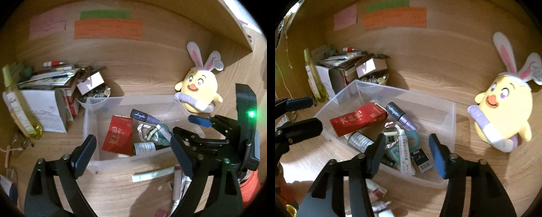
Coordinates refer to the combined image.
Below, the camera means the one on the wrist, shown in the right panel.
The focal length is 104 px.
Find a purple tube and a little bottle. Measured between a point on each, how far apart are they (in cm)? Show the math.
Purple tube: pixel (401, 116), depth ≈ 22.4 cm
Little bottle: pixel (360, 140), depth ≈ 16.3 cm
Gap across the image ≈ 8.1 cm
Depth gap = 22.4 - 16.3 = 6.1 cm
Total distance = √(gap across the image² + depth gap²) = √(8.1² + 6.1²) = 10.1 cm
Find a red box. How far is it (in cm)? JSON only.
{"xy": [358, 119], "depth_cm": 20.3}
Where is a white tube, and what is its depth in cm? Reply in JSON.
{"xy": [405, 154], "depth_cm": 16.4}
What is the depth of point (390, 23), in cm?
21.5
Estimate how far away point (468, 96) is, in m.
0.286
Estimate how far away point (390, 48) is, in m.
0.277
